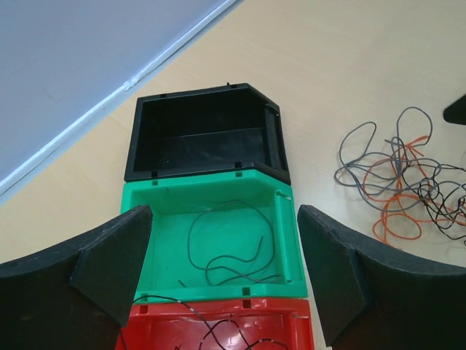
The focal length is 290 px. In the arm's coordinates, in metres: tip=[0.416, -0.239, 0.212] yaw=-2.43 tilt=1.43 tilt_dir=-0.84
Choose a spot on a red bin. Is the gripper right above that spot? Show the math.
Red bin: at (291, 332)
Going straight down, the gripper lands at: (256, 281)
Offset right in the picture ≈ 0.031 m
Offset up in the picture ≈ -0.051 m
Picture right, in the arm's axes = (cos(yaw), sin(yaw)) = (cos(-2.43), sin(-2.43)) = (-0.757, -0.653)
Picture up, in the arm's axes = (-sin(yaw), cos(yaw)) = (0.653, -0.757)
Move = offset right × picture right + offset up × picture up = 0.031 × (-0.757, -0.653) + (-0.051) × (0.653, -0.757) = (-0.057, 0.018) m
New position = tip + move = (0.416, -0.239) + (-0.057, 0.018) = (0.359, -0.221) m
Distance to move = √((-0.057)² + 0.018²) = 0.060 m
Lined up (within 0.02 m)? 0.060 ≥ 0.02, so no
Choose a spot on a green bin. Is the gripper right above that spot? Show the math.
Green bin: at (167, 200)
Going straight down, the gripper lands at: (256, 281)
Offset right in the picture ≈ -0.092 m
Offset up in the picture ≈ 0.081 m
Picture right, in the arm's axes = (cos(yaw), sin(yaw)) = (cos(-2.43), sin(-2.43)) = (-0.757, -0.653)
Picture up, in the arm's axes = (-sin(yaw), cos(yaw)) = (0.653, -0.757)
Move = offset right × picture right + offset up × picture up = -0.092 × (-0.757, -0.653) + 0.081 × (0.653, -0.757) = (0.123, -0.001) m
New position = tip + move = (0.416, -0.239) + (0.123, -0.001) = (0.539, -0.240) m
Distance to move = √(0.123² + (-0.001)²) = 0.123 m
Lined up (within 0.02 m)? 0.123 ≥ 0.02, so no
